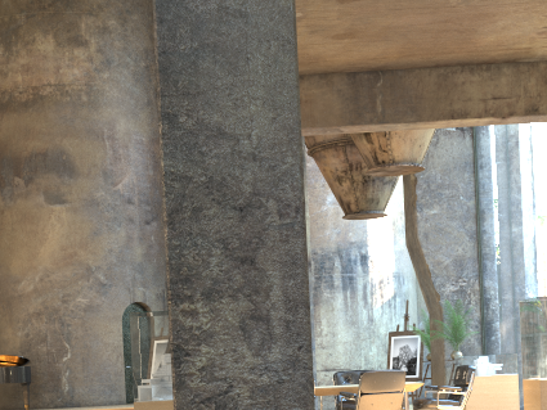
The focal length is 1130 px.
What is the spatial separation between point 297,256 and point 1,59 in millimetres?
22986

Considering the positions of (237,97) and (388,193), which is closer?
(237,97)

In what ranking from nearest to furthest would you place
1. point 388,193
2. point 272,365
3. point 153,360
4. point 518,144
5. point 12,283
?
point 272,365
point 388,193
point 12,283
point 518,144
point 153,360

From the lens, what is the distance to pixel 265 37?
368 centimetres

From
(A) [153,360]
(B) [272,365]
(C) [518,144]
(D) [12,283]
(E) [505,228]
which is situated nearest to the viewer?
(B) [272,365]

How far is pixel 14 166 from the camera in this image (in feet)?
82.4

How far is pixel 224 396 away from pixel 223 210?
0.59 m

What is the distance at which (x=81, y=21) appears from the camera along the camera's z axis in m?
25.7

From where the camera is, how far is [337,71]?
37.7 feet

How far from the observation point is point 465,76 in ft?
38.0

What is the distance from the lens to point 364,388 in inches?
518

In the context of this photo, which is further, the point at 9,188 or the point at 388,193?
the point at 9,188

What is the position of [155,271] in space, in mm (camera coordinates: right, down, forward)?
(-2699, 1520, 25815)

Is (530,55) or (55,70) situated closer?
(530,55)

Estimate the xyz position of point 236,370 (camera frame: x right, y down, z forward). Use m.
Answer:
(-0.12, 0.52, 3.53)

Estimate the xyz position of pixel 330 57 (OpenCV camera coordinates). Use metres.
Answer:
(0.52, -1.35, 10.98)

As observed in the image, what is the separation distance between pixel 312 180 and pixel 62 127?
557cm

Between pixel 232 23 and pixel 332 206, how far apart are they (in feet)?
70.1

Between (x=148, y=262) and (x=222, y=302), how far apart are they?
73.2 feet

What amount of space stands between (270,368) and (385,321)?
71.7ft

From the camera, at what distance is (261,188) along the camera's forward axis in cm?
362

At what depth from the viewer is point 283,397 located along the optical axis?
3.52 metres

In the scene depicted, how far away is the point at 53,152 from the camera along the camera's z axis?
82.2 ft
